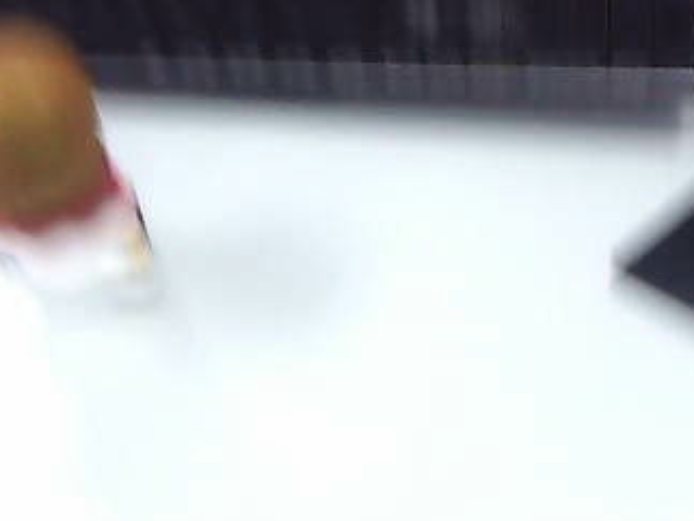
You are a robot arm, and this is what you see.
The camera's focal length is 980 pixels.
What's the depth of the point at (671,195) in this frame in inches? Format: JSON
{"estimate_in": 16}
Now find how far the point at (98,310) is from the point at (586,238). Report lengths in inches. Format: JSON
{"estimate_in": 8}
Can you tell if the point at (474,184) is more than 9.1 in away from the camera? Format: JSON
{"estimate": true}
Between the point at (98,310) and the point at (420,111), what's closest to the camera? Format: JSON
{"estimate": "point at (98,310)"}
So how far away from us is the point at (623,299) in this picture in inches? Format: JSON
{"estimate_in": 14}
